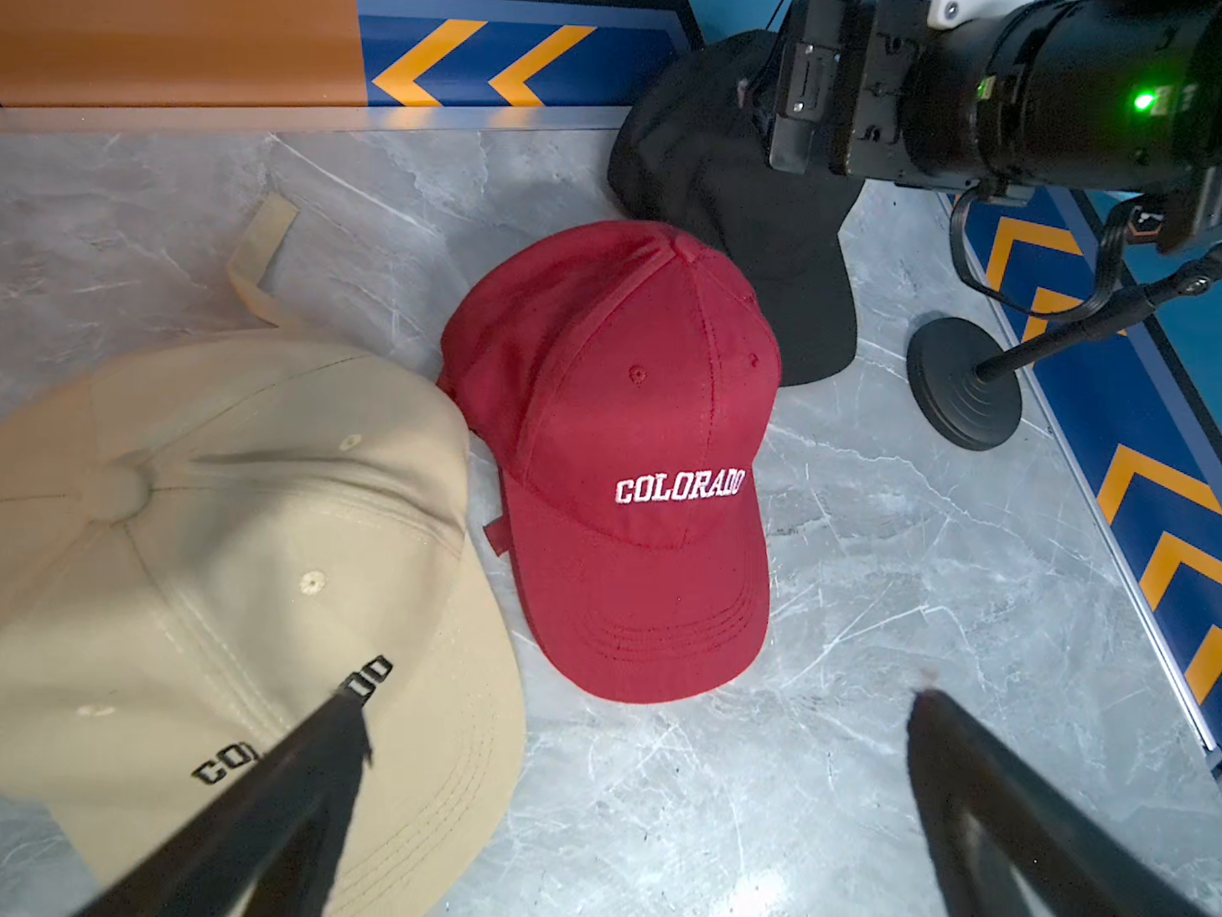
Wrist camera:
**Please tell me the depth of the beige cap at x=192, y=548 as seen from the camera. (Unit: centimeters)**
17.1cm

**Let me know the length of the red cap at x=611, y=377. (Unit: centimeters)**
25.2cm

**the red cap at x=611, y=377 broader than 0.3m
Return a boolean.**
false

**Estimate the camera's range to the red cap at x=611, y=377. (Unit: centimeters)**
27.2cm

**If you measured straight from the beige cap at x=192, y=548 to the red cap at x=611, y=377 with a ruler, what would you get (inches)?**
6.6in

